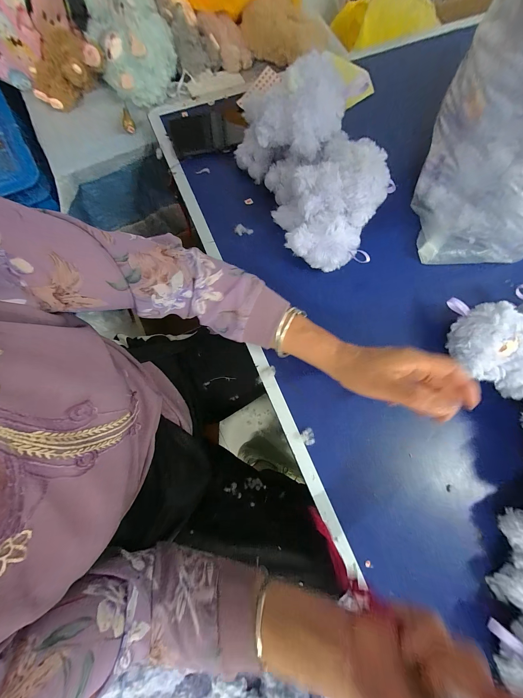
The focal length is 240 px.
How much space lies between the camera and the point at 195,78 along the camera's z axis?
0.46 meters

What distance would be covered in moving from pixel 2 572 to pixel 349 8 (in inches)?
53.51

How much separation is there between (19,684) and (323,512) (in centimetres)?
29.1

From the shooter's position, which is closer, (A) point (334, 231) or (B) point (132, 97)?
(A) point (334, 231)

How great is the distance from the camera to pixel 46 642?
0.19 meters

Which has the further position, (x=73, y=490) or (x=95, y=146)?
(x=95, y=146)

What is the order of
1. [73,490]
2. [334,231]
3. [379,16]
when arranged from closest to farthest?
[73,490], [334,231], [379,16]

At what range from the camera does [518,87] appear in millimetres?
263

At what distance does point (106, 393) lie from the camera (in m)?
0.25

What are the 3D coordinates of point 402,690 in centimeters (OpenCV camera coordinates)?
(10.1, 24.4, 17.4)

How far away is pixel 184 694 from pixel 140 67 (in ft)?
4.58

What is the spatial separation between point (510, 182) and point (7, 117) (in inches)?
32.07

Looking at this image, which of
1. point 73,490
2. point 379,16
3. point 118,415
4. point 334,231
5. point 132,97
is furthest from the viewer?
point 379,16

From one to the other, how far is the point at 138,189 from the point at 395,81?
61.9cm

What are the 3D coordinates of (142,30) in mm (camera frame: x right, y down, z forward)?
(-193, -516, 393)

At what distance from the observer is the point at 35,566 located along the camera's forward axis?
18.9 centimetres

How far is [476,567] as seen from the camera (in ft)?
1.03

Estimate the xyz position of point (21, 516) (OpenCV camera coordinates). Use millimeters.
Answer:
(-181, 126, 183)

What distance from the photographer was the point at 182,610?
258 mm

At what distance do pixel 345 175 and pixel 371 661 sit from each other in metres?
0.50

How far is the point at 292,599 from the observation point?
0.820ft

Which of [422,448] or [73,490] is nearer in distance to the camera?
[73,490]

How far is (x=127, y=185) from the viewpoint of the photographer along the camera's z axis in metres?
0.49
